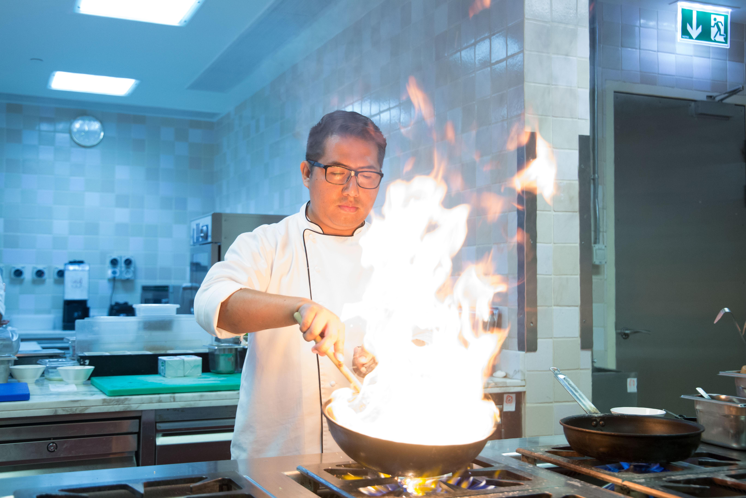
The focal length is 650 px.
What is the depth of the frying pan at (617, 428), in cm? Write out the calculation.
Edges: (550, 368), (704, 428)
Actual size: about 31.8 cm
Size in the image = sqrt((704 - 550)^2 + (428 - 368)^2) = 165 px
Distance = focal length * actual size / size in the image = 650 * 31.8 / 165 = 125.3 cm
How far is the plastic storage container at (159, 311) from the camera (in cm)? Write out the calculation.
Edges: (133, 308), (179, 306)
Actual size: about 27.5 cm
Size in the image = sqrt((179 - 133)^2 + (308 - 306)^2) = 46 px
Distance = focal length * actual size / size in the image = 650 * 27.5 / 46 = 388.6 cm
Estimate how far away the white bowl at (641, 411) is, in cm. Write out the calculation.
Edges: (610, 409), (665, 412)
Actual size: about 12.8 cm
Size in the image = sqrt((665 - 610)^2 + (412 - 409)^2) = 55 px
Distance = focal length * actual size / size in the image = 650 * 12.8 / 55 = 151.3 cm
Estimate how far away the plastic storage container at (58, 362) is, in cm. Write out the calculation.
Edges: (37, 363), (77, 361)
Actual size: about 20.3 cm
Size in the image = sqrt((77 - 37)^2 + (363 - 361)^2) = 40 px
Distance = focal length * actual size / size in the image = 650 * 20.3 / 40 = 329.9 cm
